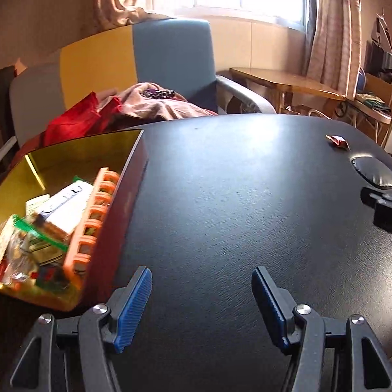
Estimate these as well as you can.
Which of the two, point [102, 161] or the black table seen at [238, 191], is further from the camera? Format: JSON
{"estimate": "point [102, 161]"}
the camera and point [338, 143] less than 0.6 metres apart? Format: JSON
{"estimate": true}
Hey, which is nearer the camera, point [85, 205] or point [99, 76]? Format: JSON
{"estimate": "point [85, 205]"}
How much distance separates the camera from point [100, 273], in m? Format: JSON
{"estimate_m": 0.146}
